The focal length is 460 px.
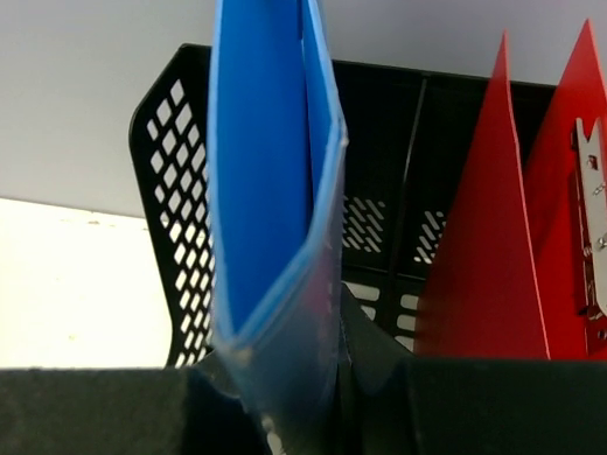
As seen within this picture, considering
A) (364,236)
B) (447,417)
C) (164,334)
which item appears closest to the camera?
(447,417)

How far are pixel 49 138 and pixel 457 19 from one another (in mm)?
424

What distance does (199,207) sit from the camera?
372mm

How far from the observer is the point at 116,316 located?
1.639ft

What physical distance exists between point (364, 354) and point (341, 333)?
0.013 m

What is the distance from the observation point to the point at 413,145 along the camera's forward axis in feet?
1.020

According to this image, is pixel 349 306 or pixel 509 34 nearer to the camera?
pixel 349 306

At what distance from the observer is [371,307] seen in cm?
47.5

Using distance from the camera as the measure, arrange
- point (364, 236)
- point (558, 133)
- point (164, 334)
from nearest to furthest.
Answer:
point (558, 133)
point (364, 236)
point (164, 334)

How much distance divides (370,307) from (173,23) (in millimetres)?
318

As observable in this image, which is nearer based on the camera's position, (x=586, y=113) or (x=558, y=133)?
(x=586, y=113)

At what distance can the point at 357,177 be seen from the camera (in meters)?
0.364

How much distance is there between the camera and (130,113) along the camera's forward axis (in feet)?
1.424

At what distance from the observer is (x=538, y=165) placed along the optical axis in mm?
265

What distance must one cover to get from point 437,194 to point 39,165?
456 mm

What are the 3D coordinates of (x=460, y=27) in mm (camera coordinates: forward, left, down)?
(295, -103, -131)

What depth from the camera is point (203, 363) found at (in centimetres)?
8.4

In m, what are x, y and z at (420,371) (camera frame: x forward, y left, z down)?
(0.036, -0.009, 0.011)

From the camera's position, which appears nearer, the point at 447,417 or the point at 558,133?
the point at 447,417

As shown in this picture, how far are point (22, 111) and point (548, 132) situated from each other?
478mm

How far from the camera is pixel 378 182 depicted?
1.185 feet

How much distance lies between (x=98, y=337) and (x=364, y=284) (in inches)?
11.27

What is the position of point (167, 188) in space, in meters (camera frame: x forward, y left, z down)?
(0.321, 0.095, -0.027)
